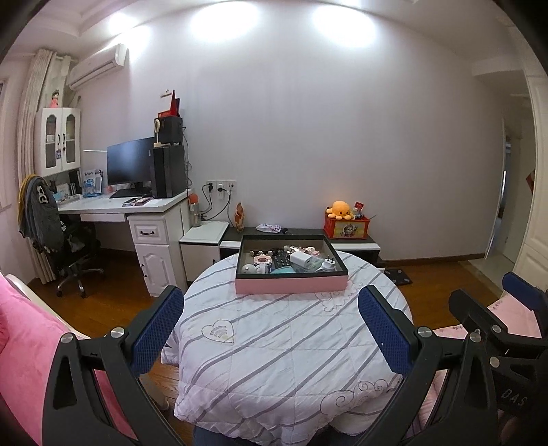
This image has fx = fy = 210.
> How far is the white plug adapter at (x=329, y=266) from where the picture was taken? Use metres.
0.538 m
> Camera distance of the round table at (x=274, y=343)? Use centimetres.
35.8 cm
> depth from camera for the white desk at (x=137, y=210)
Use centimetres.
117.5 cm
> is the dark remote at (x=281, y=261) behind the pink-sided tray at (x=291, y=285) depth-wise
yes
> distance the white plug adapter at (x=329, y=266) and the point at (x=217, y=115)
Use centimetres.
147.6 cm
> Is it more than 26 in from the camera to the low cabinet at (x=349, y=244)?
yes
